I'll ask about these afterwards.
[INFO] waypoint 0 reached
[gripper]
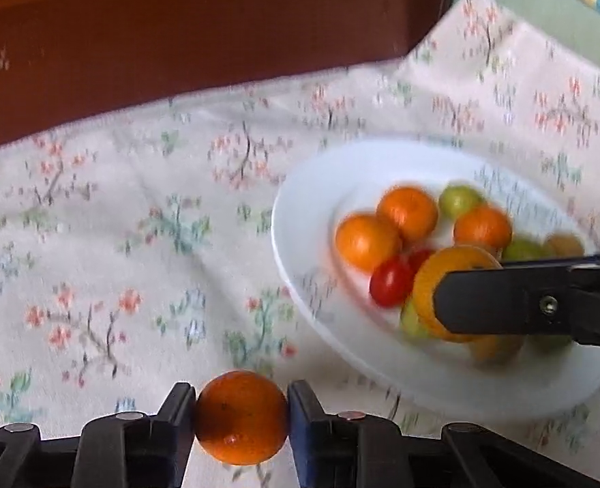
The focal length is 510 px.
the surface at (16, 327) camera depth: 8.0 inches
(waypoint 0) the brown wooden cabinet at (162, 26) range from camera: 11.6 inches
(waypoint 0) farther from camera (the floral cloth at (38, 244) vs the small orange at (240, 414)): the floral cloth
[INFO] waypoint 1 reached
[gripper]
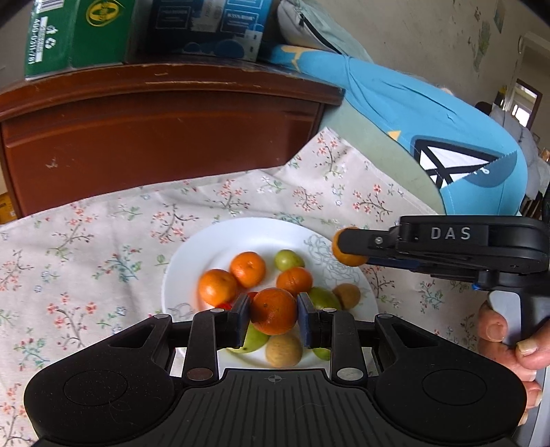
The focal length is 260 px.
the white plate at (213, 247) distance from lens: 10.0 inches
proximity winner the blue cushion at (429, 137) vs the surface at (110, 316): the surface at (110, 316)
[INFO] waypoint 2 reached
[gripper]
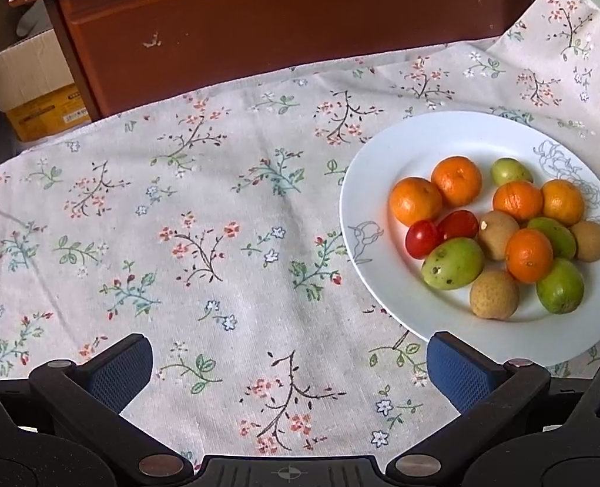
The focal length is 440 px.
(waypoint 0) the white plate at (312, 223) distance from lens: 10.5 inches
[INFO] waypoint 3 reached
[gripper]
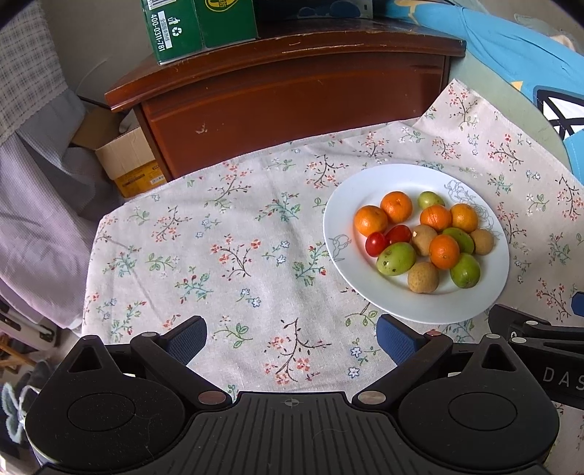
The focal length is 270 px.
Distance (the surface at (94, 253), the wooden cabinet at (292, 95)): 13.2 inches
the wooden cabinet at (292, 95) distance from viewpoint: 12.0 inches
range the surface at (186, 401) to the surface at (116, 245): 12.6 inches
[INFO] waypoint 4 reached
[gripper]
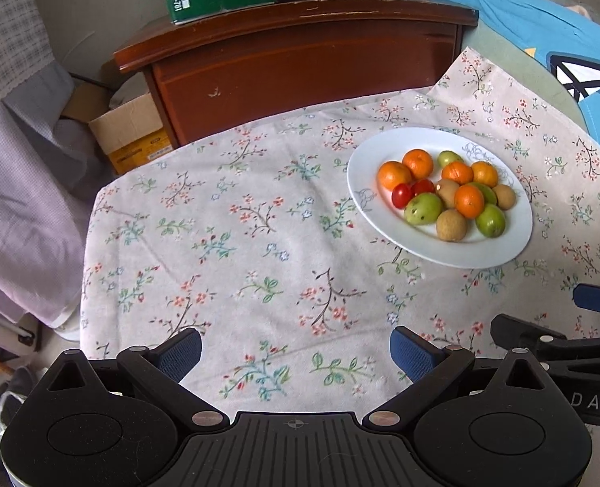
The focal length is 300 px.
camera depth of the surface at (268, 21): 10.3 inches
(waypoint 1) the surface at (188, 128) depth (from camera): 10.8 inches
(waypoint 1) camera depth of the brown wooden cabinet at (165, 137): 10.4 inches
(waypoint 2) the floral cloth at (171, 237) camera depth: 11.1 inches
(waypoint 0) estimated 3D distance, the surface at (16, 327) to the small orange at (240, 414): 5.2 inches
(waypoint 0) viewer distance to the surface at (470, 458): 3.3 inches
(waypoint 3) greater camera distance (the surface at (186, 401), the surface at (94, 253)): the surface at (94, 253)
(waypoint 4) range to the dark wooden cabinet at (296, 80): 13.7 inches
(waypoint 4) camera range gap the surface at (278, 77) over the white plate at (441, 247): 3.9 inches
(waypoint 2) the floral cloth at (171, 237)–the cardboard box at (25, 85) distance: 12.0 inches
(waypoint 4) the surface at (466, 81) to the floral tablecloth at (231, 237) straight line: 15.9 inches
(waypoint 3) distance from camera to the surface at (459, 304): 8.0 inches
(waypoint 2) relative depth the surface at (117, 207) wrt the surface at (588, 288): 2.7 inches
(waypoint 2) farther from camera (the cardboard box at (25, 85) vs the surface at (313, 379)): the cardboard box at (25, 85)
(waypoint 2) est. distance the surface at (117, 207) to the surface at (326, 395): 7.8 inches
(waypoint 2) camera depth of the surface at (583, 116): 13.1 inches
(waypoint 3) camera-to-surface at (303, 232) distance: 11.2 inches
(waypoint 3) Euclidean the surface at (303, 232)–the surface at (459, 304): 6.7 inches
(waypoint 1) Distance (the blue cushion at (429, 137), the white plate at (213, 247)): 11.3 inches
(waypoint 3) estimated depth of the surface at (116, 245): 11.9 inches
